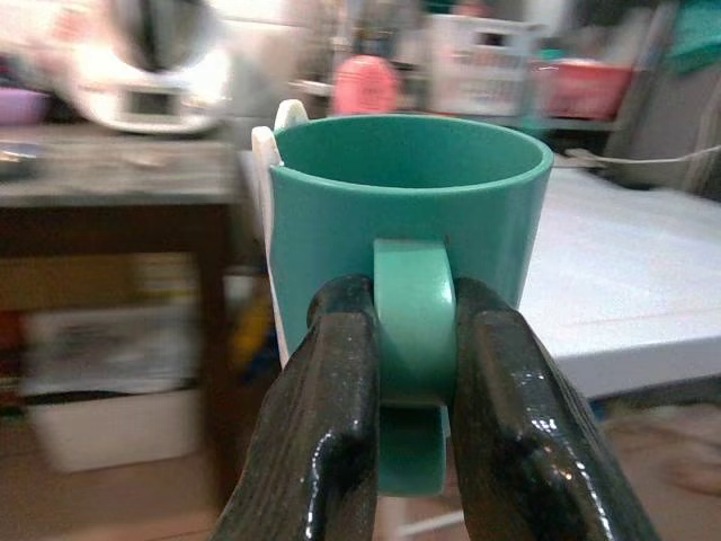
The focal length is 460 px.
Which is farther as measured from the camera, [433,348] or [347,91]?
[347,91]

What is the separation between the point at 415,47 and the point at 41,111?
84.5 cm

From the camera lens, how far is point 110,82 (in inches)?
36.50

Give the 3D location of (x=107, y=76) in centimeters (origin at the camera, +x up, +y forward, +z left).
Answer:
(38.3, 92.9, 51.2)

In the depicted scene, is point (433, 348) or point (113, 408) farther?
point (113, 408)

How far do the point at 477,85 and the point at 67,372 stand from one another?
1.070 meters

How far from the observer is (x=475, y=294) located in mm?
82

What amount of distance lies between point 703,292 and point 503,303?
1.583 feet

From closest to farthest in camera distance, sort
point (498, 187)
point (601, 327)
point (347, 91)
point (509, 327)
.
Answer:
point (509, 327)
point (498, 187)
point (601, 327)
point (347, 91)

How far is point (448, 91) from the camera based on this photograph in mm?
1004

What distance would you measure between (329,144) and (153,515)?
1.040 m

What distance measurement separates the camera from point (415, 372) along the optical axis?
0.248 ft

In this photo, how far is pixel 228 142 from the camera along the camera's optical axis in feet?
3.179

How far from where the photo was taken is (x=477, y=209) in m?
0.093

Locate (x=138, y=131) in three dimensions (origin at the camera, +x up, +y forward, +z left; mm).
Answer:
(268, 918, 445)

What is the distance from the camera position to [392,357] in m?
0.076

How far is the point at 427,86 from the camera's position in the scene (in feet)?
3.301

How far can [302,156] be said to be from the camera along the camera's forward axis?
15.1 cm

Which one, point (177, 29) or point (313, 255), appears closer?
point (313, 255)

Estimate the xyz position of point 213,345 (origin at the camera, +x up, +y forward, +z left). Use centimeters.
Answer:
(-14.5, 82.7, 26.5)

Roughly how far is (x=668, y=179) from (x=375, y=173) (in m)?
0.946

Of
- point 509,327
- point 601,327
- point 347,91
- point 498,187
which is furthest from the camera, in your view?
point 347,91

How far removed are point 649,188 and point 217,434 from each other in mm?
919
